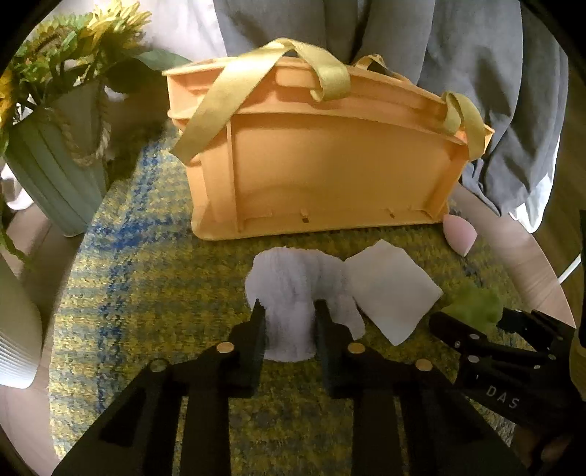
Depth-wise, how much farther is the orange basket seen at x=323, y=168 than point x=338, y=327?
approx. 0.068 m
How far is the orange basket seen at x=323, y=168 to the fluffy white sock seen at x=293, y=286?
approx. 0.097 m
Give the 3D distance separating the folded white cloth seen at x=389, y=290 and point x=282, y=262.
approx. 0.097 m
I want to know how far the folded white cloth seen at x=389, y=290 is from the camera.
approx. 0.163 m
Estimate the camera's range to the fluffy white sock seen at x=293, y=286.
approx. 0.114 m
